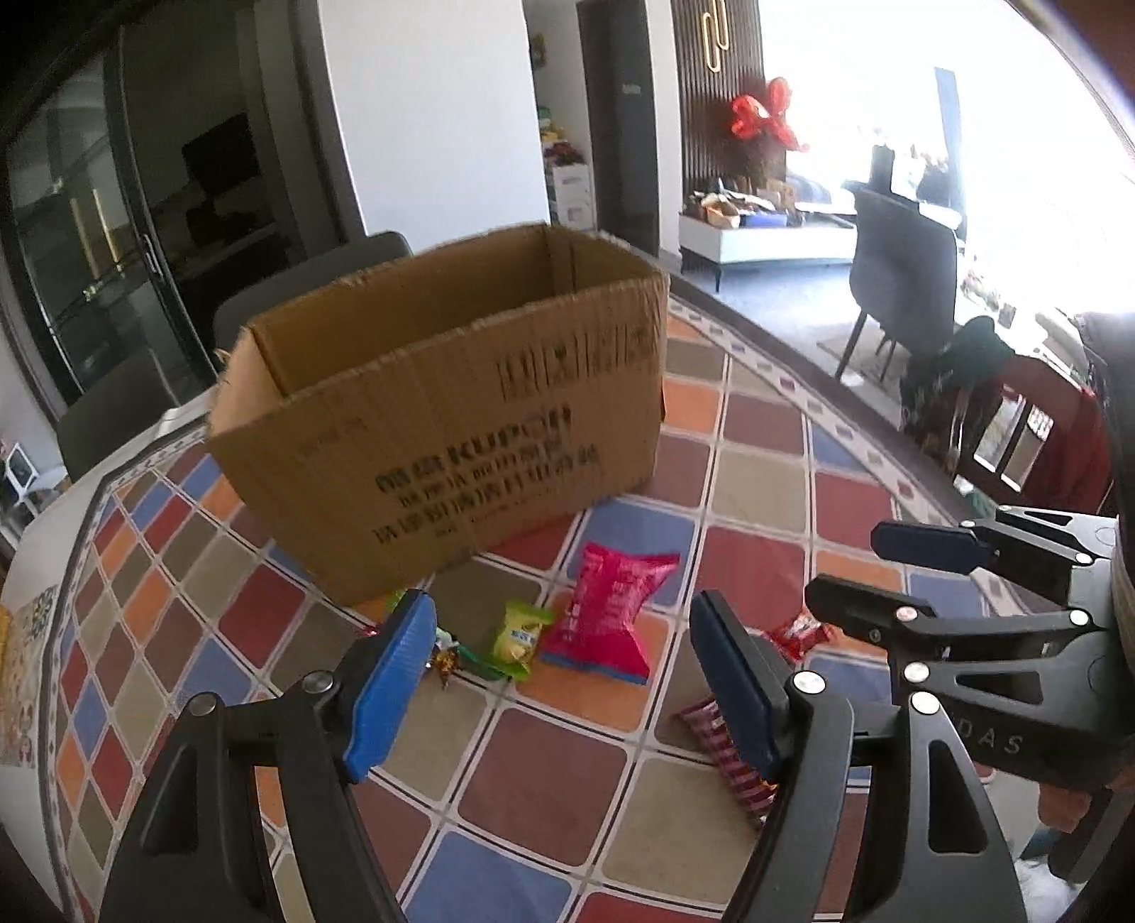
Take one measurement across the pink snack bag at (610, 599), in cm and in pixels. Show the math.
True span ≈ 6.6 cm
Edges: (591, 672), (623, 552)
Span in pixels = √((623 - 591)² + (672 - 552)²) = 124 px
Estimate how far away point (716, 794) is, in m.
0.159
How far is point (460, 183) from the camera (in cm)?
107.8
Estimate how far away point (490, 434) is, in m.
0.204
